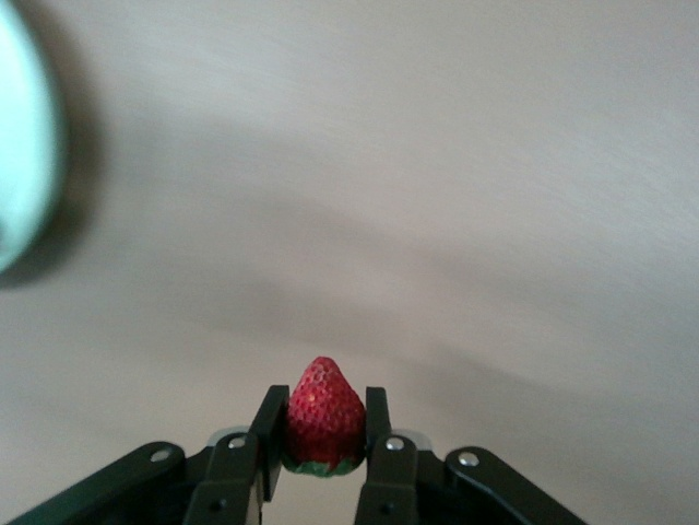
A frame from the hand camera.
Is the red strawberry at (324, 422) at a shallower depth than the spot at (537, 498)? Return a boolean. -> False
